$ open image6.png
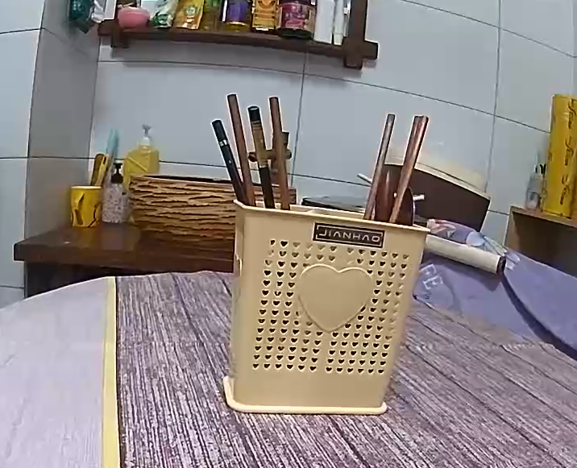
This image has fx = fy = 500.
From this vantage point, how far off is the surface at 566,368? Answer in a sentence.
The surface at 566,368 lies at roughly 0.56 m from the camera.

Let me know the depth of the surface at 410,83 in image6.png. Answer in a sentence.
Measured from the camera, the surface at 410,83 in image6.png is 1.39 m away.

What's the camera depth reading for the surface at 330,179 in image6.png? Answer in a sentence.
The surface at 330,179 in image6.png is at a depth of 1.41 m.

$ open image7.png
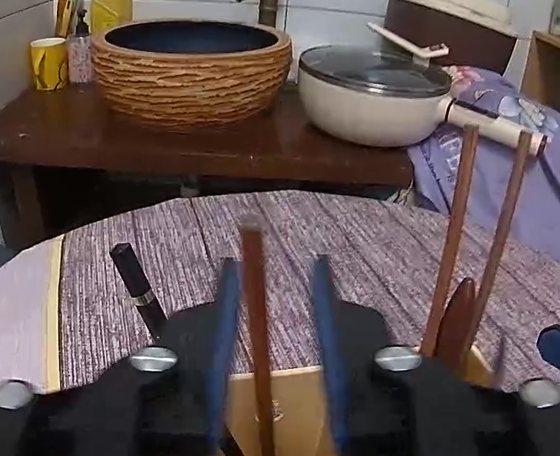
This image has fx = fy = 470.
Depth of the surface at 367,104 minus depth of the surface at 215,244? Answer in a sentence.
Behind the surface at 215,244, at a greater camera distance, sits the surface at 367,104, by 0.19 m.

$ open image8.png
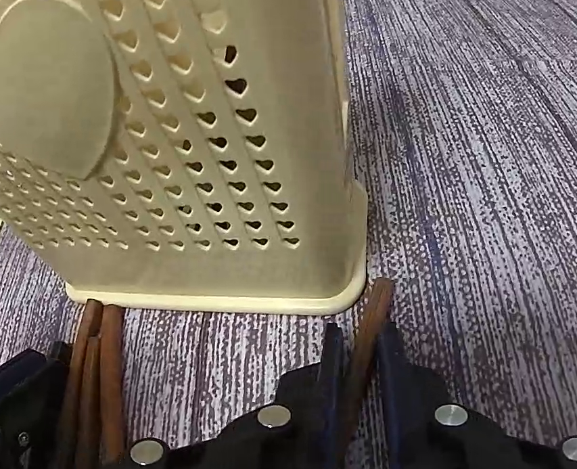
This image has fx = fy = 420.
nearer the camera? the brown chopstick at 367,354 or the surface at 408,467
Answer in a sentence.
In this photo, of the brown chopstick at 367,354 and the surface at 408,467, the one closer to the camera is the surface at 408,467.

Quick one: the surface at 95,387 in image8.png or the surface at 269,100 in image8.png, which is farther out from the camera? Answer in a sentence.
Of the surface at 269,100 in image8.png and the surface at 95,387 in image8.png, the one with the larger depth is the surface at 95,387 in image8.png.

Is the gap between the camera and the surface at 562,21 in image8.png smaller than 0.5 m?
yes

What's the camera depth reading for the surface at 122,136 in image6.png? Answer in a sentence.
From where the picture was taken, the surface at 122,136 in image6.png is about 1.35 m away.

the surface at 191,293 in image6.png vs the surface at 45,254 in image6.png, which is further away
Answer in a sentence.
Between the surface at 45,254 in image6.png and the surface at 191,293 in image6.png, the one that lies farther from the camera is the surface at 45,254 in image6.png.

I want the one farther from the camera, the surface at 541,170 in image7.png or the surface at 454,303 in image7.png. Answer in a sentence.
Of the surface at 541,170 in image7.png and the surface at 454,303 in image7.png, the more remote from the camera is the surface at 541,170 in image7.png.

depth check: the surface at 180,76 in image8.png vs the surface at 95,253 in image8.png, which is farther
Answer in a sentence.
Of the two, the surface at 180,76 in image8.png and the surface at 95,253 in image8.png, the farther is the surface at 95,253 in image8.png.

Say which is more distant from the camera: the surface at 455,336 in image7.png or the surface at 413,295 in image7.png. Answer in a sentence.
Of the surface at 455,336 in image7.png and the surface at 413,295 in image7.png, the camera is farther from the surface at 413,295 in image7.png.

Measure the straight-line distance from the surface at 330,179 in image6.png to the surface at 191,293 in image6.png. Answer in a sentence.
A string stretched from the surface at 330,179 in image6.png to the surface at 191,293 in image6.png would measure 0.84 m.

